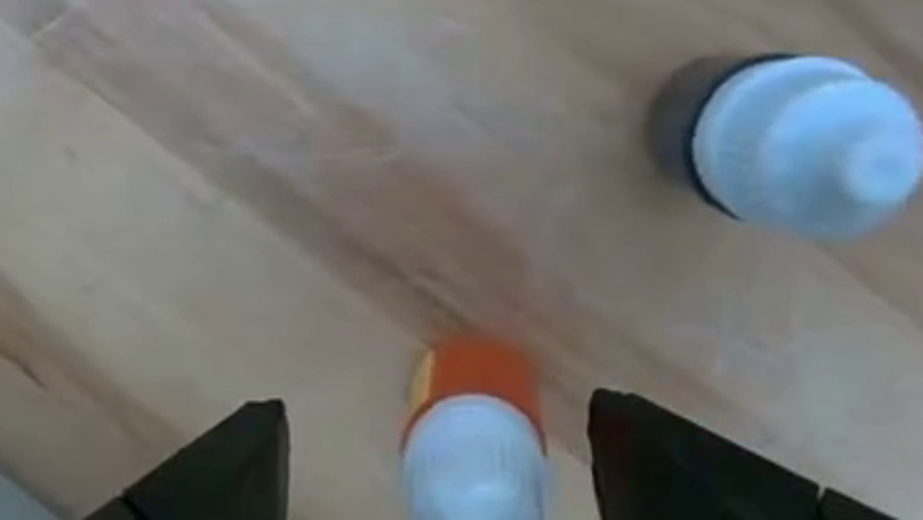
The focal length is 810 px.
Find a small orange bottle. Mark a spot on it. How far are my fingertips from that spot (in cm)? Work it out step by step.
Where the fingertips would meet: pixel (434, 415), depth ≈ 11.0 cm
Small orange bottle: pixel (471, 439), depth ≈ 8.7 cm
Ahead = object depth − fingertip depth = 8.7 − 11.0 = -2.3 cm
Right of the fingertips ≈ 0.2 cm
Down from the fingertips ≈ -0.1 cm
Total distance = √(ahead² + right² + down²) = √((-2.3)² + 0.2² + (-0.1)²) = 2.3 cm
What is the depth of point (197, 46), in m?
0.11
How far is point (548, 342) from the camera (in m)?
0.12
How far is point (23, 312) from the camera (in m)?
0.13
